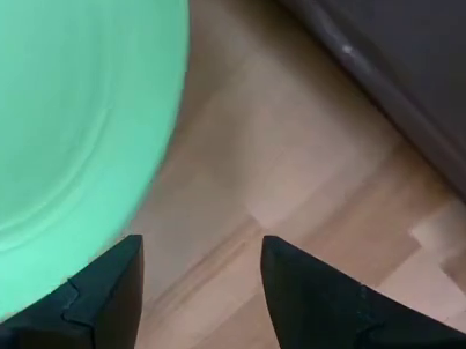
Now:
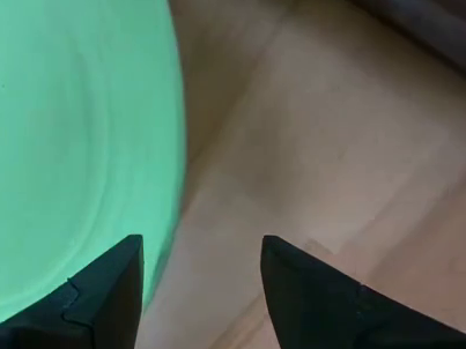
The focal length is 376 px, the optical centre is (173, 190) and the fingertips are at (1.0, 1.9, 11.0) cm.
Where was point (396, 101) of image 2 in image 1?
[326, 118]
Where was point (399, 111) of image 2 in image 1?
[328, 126]
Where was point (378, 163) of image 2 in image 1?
[308, 163]
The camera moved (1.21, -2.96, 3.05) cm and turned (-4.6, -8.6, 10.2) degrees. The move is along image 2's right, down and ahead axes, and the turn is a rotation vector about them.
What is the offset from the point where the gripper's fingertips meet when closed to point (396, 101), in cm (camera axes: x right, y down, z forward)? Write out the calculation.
In image 1: (326, 118)
Lens distortion: small
Corrected for the turn = (326, 118) rotated by (4.6, 8.6, -10.2) degrees = (381, 45)
Parallax in y = 45 - 101 = -56 px
Pixels from centre = 45 - 190 = -145 px
Depth = (focal length · move down - pixels from centre · move ahead) / parallax = (376 · (-2.96) - (-145) · 3.05) / (-56) = (-1112.96 - (-442.25)) / (-56) = -670.71 / (-56) = 12.0 cm
Right of the camera = (x - centre x) · depth / focal length = (396 - 173) · 12.0 / 376 = 7.1 cm
Down from the camera = (y - centre y) · depth / focal length = (101 - 190) · 12.0 / 376 = -2.8 cm
From the fingertips = (right, down, depth) - fingertips = (7.1, -2.8, 12.0) - (1.0, 1.9, 11.0) = (6.1, -4.7, 1.0) cm
Between the fingers? no
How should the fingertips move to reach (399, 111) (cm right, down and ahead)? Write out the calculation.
In image 1: (328, 126)
Lens distortion: small
Corrected for the turn = (328, 126) rotated by (4.6, 8.6, -10.2) degrees = (384, 54)
Parallax in y = 54 - 111 = -57 px
Pixels from centre = 54 - 190 = -136 px
Depth = (focal length · move down - pixels from centre · move ahead) / parallax = (376 · (-2.96) - (-136) · 3.05) / (-57) = (-1112.96 - (-414.8)) / (-57) = -698.16 / (-57) = 12.2 cm
Right of the camera = (x - centre x) · depth / focal length = (399 - 173) · 12.2 / 376 = 7.3 cm
Down from the camera = (y - centre y) · depth / focal length = (111 - 190) · 12.2 / 376 = -2.6 cm
From the fingertips = (right, down, depth) - fingertips = (7.3, -2.6, 12.2) - (1.0, 1.9, 11.0) = (6.3, -4.5, 1.2) cm
Between the fingers? no
